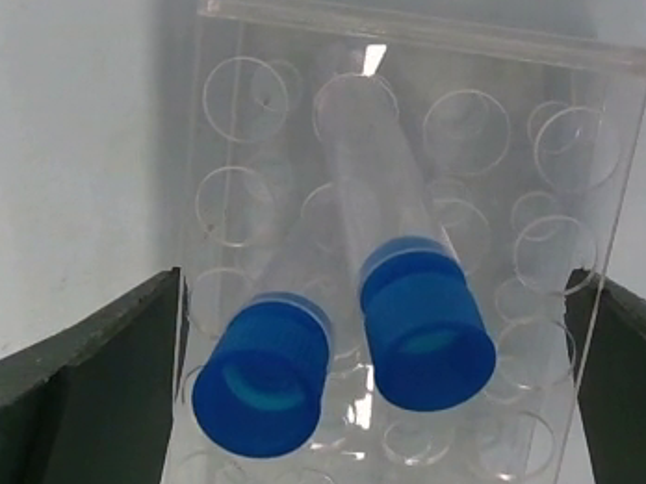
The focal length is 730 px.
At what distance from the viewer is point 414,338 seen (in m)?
0.10

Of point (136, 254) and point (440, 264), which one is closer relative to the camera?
point (440, 264)

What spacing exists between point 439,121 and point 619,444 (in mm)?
69

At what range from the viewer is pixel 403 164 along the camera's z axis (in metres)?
0.14

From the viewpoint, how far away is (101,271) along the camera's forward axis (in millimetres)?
171

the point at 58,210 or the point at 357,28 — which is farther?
the point at 58,210

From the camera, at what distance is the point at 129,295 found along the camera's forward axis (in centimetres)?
13.2

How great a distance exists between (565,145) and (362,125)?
0.04m

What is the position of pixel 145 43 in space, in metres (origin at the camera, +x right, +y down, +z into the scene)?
(-0.038, -0.043, 0.156)

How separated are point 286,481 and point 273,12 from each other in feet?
0.33

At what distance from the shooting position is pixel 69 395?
97 mm

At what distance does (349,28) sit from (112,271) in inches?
3.05

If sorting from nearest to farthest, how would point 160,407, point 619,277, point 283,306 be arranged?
point 283,306 → point 160,407 → point 619,277

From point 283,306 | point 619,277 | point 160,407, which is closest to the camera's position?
point 283,306

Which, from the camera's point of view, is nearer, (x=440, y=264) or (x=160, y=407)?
(x=440, y=264)

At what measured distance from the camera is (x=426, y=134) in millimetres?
146

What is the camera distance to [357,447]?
0.16 metres

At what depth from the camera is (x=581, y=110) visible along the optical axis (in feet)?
0.47

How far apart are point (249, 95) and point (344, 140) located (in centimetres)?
2.2

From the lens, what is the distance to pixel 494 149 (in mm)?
146

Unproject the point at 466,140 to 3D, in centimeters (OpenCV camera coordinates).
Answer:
(2.9, -2.1, 14.6)

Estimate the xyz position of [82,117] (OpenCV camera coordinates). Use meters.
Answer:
(-0.052, -0.027, 0.162)
